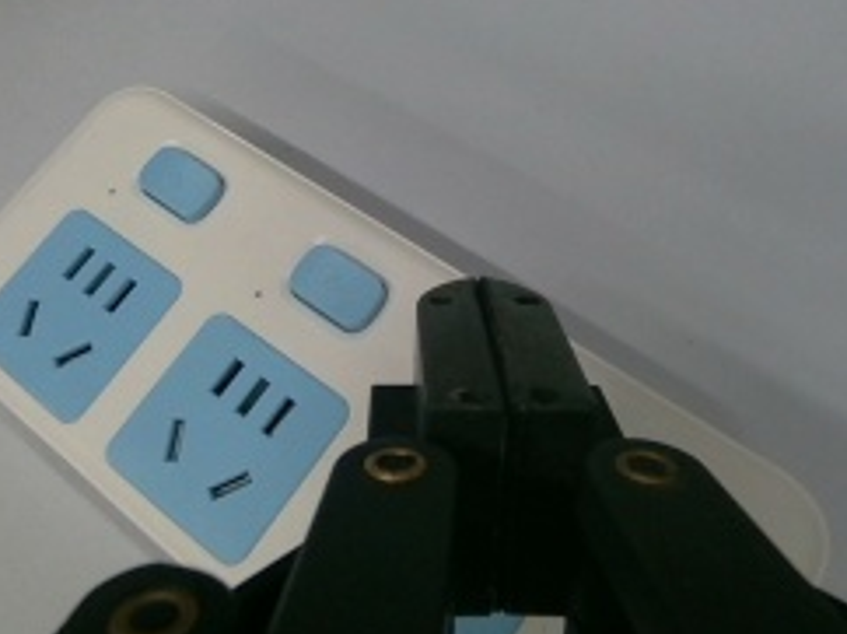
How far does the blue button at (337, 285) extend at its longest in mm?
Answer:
18 mm
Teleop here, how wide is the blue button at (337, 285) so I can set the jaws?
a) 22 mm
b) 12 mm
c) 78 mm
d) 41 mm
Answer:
b) 12 mm
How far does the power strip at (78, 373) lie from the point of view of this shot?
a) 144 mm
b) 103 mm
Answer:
a) 144 mm
